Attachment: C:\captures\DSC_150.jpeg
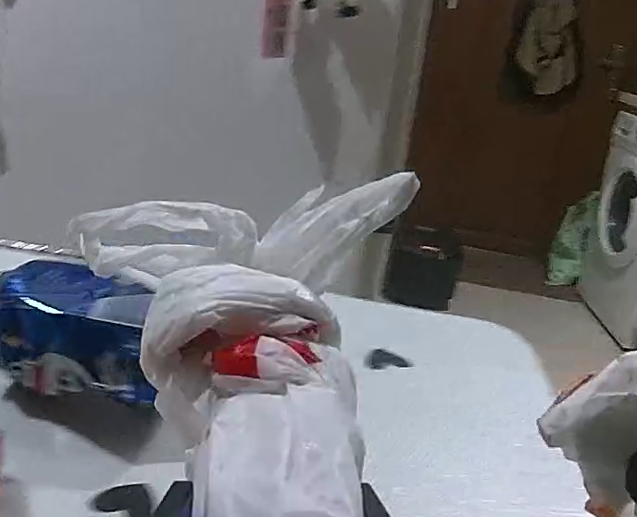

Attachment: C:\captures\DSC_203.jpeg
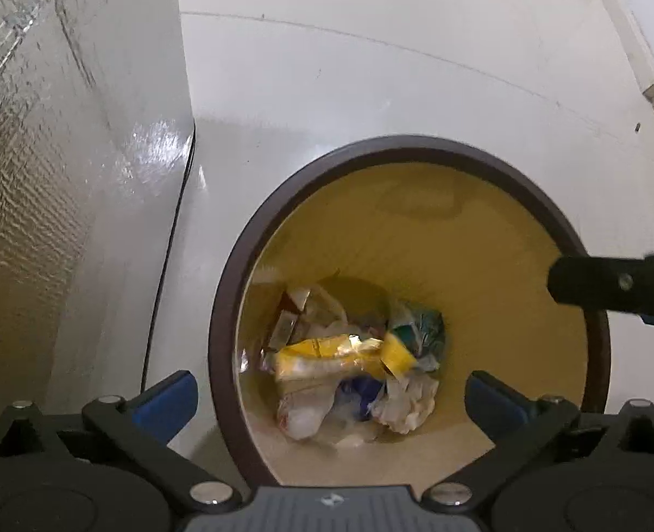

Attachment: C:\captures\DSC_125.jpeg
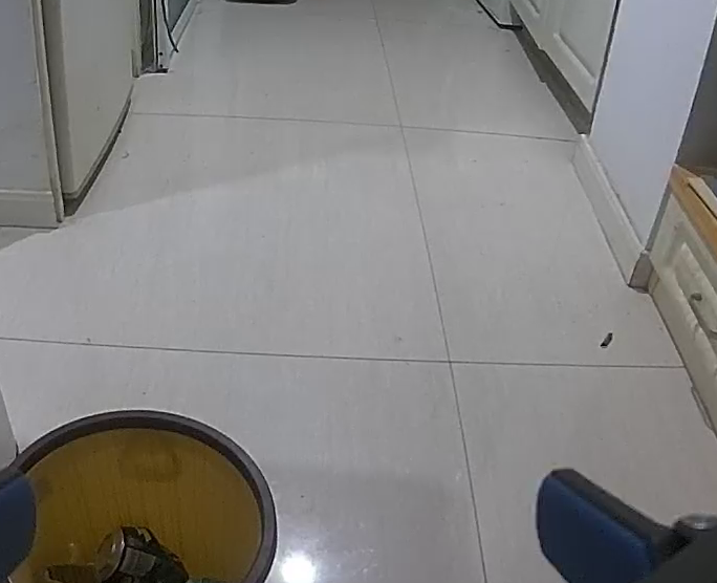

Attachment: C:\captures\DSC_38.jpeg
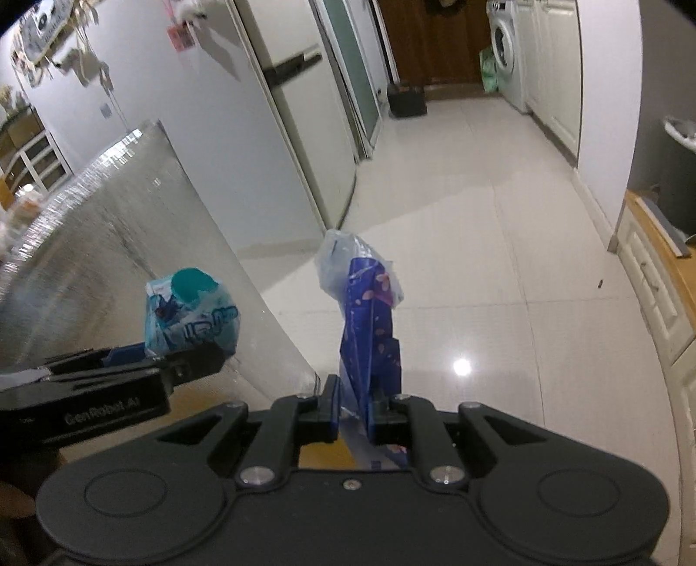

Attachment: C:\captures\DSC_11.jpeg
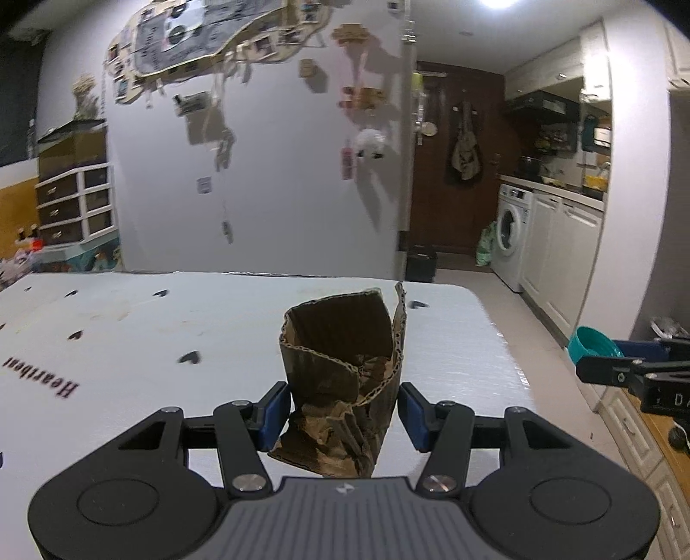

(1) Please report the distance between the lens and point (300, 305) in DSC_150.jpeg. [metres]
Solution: 0.17
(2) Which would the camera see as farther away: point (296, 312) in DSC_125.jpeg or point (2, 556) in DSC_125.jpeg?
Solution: point (296, 312) in DSC_125.jpeg
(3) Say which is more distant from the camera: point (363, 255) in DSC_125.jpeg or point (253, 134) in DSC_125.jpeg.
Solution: point (253, 134) in DSC_125.jpeg
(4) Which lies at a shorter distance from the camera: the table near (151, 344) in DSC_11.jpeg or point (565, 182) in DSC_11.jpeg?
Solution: table near (151, 344) in DSC_11.jpeg
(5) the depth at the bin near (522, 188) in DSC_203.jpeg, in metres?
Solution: 0.24
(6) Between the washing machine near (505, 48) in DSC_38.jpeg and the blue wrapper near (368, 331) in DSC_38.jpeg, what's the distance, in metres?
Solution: 2.40
